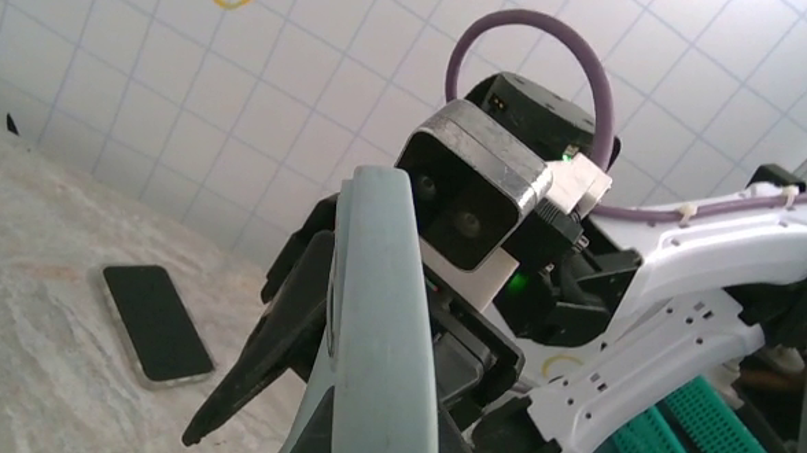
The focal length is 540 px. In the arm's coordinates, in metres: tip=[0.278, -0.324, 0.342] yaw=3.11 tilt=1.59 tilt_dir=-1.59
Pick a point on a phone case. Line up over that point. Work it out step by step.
Phone case: pixel (375, 347)
Going straight down, the gripper lands: below the picture
Gap right in the picture: about -0.014 m
Gap up in the picture: about -0.013 m (as if seen from straight overhead; perspective puts the point's pixel above the landing spot)
Picture right, in the arm's axes = (cos(yaw), sin(yaw)) = (cos(3.11), sin(3.11)) = (-1.000, 0.032)
Picture up, in the arm's axes = (-sin(yaw), cos(yaw)) = (-0.032, -1.000)
Move = gap right * picture right + gap up * picture up = -0.014 * (-1.000, 0.032) + (-0.013) * (-0.032, -1.000) = (0.014, 0.013) m
Target = tip + move = (0.278, -0.324) + (0.014, 0.013) = (0.292, -0.311) m
Distance to move = sqrt(0.014^2 + 0.013^2) = 0.019 m
Lined up to begin with (within 0.02 m)? 0.019 < 0.02, so yes
